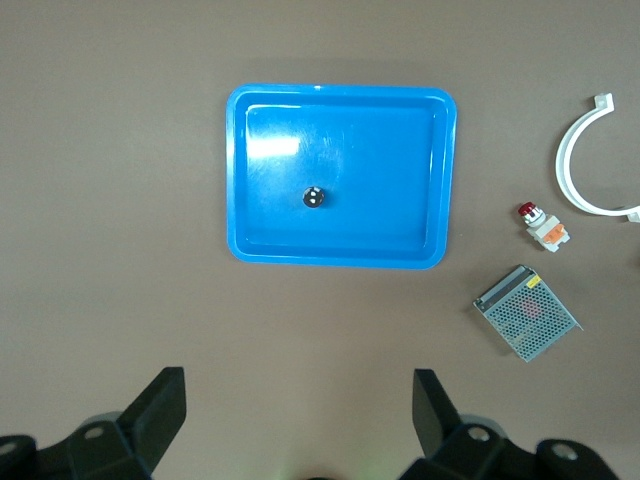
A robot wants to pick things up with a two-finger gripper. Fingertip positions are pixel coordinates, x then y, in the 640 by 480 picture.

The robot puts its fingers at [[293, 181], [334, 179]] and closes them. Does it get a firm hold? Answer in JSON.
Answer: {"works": false, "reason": "slips"}

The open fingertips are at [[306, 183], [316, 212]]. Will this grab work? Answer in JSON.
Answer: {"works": true}

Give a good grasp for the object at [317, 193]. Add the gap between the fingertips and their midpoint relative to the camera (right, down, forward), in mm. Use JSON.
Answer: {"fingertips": [[304, 184], [325, 208]], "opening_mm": 48, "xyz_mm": [-13, -72, 588]}

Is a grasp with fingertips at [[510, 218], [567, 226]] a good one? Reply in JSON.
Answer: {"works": true}

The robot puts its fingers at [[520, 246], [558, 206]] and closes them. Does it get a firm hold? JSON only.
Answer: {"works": true}

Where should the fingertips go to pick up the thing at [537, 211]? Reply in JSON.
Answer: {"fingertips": [[523, 238], [552, 211]]}

